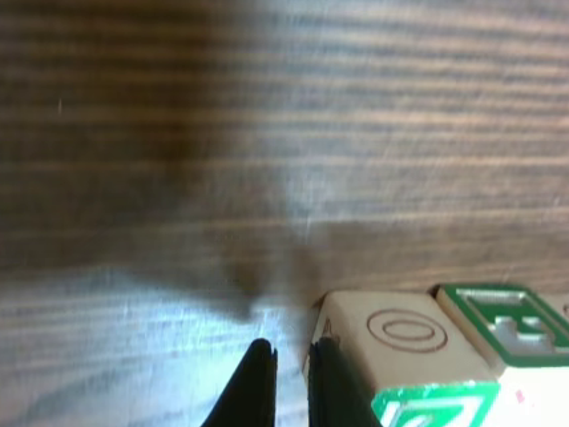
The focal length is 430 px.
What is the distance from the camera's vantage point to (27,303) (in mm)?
90

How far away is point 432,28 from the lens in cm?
8.3

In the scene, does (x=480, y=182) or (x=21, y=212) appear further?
(x=480, y=182)

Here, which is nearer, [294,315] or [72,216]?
[72,216]

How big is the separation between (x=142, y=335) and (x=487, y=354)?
78 mm

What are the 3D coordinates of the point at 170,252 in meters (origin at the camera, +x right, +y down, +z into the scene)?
(-0.024, 0.008, 0.092)

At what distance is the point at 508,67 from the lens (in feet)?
0.295

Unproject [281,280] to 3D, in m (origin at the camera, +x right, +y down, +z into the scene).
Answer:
(-0.001, 0.016, 0.102)

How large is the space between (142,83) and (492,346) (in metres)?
0.091

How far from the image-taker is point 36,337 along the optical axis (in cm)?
9.4

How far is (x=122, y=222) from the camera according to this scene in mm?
87

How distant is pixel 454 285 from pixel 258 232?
0.186 feet

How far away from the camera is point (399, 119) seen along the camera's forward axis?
90 mm

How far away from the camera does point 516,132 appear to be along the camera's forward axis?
0.098m

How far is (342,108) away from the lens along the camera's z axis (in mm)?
86

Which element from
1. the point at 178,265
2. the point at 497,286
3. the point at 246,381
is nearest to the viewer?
the point at 246,381

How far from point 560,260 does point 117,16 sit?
12.6 centimetres

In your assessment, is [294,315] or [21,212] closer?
[21,212]

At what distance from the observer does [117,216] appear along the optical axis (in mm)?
86

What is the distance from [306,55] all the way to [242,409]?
2.42 inches

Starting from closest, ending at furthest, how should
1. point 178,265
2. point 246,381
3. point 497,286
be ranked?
point 246,381, point 178,265, point 497,286

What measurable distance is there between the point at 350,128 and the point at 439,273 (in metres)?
0.049

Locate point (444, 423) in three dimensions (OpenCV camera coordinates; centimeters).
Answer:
(3.4, 4.5, 9.2)
